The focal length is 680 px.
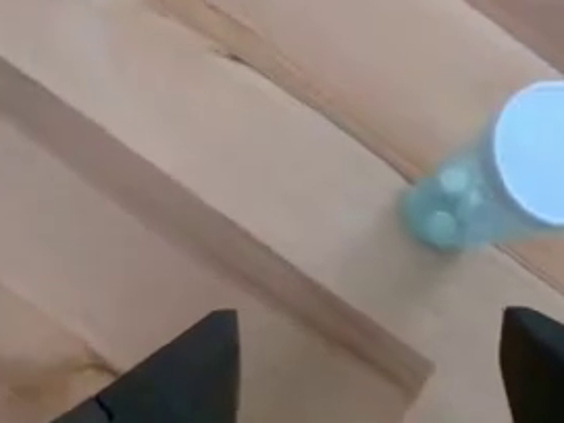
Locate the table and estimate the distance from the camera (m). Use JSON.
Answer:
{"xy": [55, 157], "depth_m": 0.168}

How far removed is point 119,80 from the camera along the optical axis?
0.568ft

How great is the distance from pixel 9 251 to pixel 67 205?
0.017 metres

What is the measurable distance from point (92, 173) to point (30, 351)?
0.045m

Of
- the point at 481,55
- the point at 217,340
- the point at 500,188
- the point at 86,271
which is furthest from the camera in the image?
the point at 481,55

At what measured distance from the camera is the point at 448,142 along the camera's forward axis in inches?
7.14

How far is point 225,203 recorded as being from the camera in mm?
172

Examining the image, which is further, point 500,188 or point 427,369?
point 427,369

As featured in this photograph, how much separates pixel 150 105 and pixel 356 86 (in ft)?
0.178

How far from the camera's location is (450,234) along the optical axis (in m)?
0.170

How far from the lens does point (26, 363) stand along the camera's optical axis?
0.161 m

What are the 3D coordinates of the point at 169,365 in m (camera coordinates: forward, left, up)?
(0.083, 0.014, -0.019)

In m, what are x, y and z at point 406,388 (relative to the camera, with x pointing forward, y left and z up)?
(0.170, -0.032, -0.045)

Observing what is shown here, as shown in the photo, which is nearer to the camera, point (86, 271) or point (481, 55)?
point (86, 271)

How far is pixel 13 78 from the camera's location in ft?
0.558

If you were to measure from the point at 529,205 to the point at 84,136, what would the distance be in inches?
4.28

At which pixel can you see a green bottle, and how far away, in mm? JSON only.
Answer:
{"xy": [529, 178], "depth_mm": 114}

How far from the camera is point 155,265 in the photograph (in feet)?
0.550

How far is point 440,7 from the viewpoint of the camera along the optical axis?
0.187 metres
